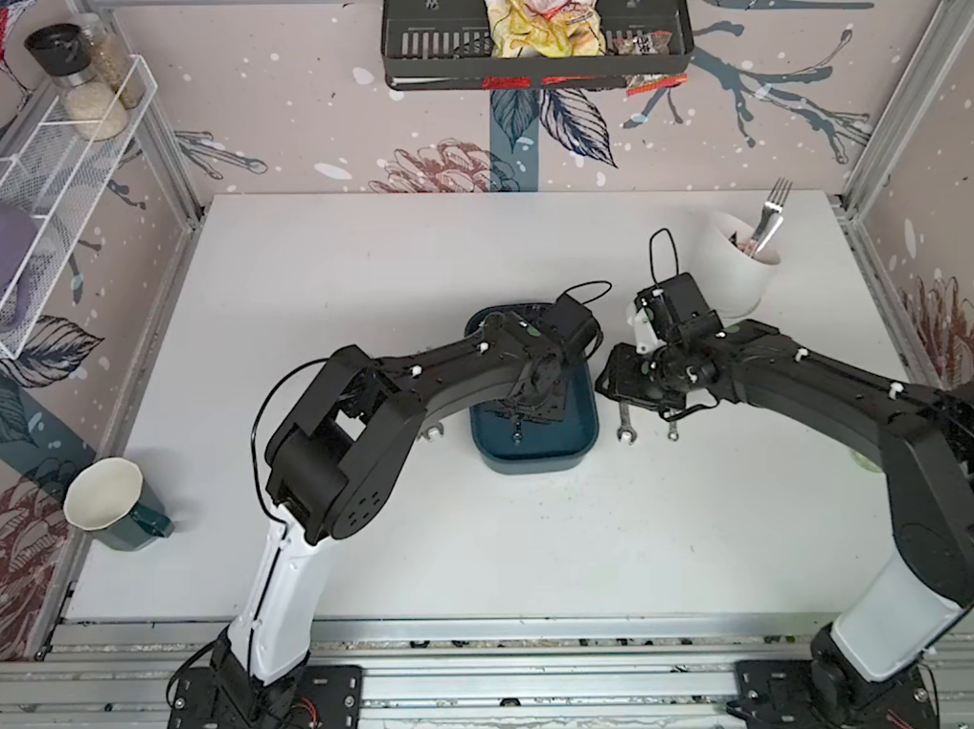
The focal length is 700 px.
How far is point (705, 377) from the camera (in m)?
0.684
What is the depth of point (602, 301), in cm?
89.4
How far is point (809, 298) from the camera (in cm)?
110.6
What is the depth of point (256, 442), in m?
0.477
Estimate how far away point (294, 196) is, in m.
1.263
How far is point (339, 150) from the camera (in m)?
1.212
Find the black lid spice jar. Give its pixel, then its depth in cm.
(92, 113), 84.6 cm
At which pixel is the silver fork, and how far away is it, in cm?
(772, 209), 105.4 cm
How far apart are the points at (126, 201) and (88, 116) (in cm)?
27.5
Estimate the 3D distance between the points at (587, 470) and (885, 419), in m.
0.465
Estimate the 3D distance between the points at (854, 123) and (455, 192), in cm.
70.0
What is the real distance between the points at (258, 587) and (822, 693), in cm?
55.4
